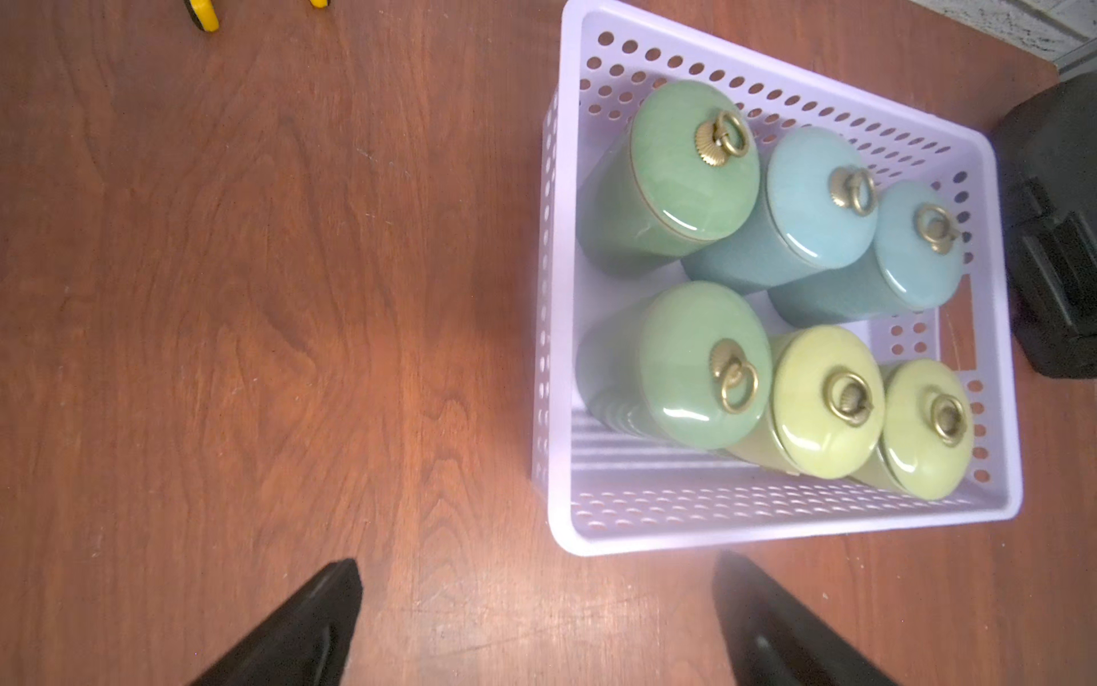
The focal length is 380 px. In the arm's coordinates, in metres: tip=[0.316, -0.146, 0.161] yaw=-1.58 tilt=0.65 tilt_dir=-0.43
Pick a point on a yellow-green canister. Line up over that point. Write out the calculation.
Yellow-green canister: pixel (920, 461)
Spot straight below the gripper: (471, 467)
Offset right in the image ≈ 0.249 m
Offset up in the image ≈ 0.003 m
Image right, in the arm's axes = (cos(yaw), sin(yaw)) = (cos(-1.58), sin(-1.58)) = (-0.009, -1.000)
Image up, in the arm's axes = (-sin(yaw), cos(yaw)) = (1.000, -0.009)
Move = offset right × image right + offset up × image up = 0.249 × (-0.009, -1.000) + 0.003 × (1.000, -0.009) = (0.001, -0.249) m
Goal = tip + move = (0.316, -0.146) + (0.001, -0.249) = (0.317, -0.395) m
Distance to move = √(0.001² + (-0.249)²) = 0.249 m
Lined up before moving (within 0.02 m)? 0.249 ≥ 0.02, so no
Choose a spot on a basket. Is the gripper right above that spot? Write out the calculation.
Basket: pixel (634, 494)
Spot straight below the gripper: (471, 467)
Offset right in the image ≈ 0.100 m
Offset up in the image ≈ -0.017 m
Image right, in the arm's axes = (cos(yaw), sin(yaw)) = (cos(-1.58), sin(-1.58)) = (-0.009, -1.000)
Image up, in the arm's axes = (-sin(yaw), cos(yaw)) = (1.000, -0.009)
Move = offset right × image right + offset up × image up = 0.100 × (-0.009, -1.000) + (-0.017) × (1.000, -0.009) = (-0.018, -0.100) m
Goal = tip + move = (0.316, -0.146) + (-0.018, -0.100) = (0.298, -0.246) m
Distance to move = √((-0.018)² + (-0.100)²) = 0.102 m
Lined up (within 0.02 m)? 0.102 ≥ 0.02, so no
